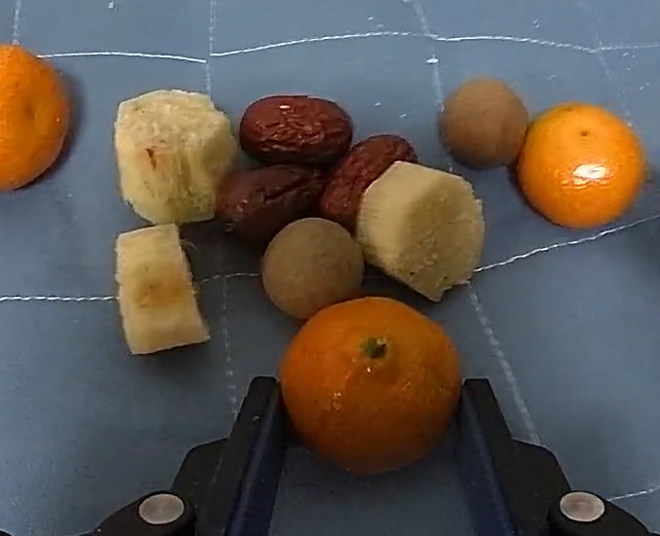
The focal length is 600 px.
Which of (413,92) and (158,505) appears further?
(413,92)

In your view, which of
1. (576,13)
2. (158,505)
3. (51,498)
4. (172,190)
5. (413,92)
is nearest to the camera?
(158,505)

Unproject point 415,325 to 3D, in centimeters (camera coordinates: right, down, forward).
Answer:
(1.6, 1.1, 10.8)

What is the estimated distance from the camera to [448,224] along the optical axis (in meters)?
0.130

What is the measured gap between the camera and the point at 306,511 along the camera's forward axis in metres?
0.115

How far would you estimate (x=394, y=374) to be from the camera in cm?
10.1

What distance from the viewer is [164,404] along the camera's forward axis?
121 mm

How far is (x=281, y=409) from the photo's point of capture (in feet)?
0.369

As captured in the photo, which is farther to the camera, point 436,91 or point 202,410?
point 436,91

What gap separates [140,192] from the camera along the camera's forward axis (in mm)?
128

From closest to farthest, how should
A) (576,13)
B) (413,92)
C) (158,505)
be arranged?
1. (158,505)
2. (413,92)
3. (576,13)

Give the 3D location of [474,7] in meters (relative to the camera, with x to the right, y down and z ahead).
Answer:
(0.046, -0.085, 0.177)

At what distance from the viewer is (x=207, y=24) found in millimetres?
161

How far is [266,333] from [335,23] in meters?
0.095

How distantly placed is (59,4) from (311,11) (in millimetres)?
78

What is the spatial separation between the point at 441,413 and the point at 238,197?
0.063m

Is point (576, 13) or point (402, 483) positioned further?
point (576, 13)

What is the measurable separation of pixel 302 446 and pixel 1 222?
0.089 meters

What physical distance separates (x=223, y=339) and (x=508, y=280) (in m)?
0.070

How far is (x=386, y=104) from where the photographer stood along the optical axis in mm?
158

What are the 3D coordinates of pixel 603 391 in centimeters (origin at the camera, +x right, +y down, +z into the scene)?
(6.4, 3.0, 13.0)

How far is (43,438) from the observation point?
0.112 meters
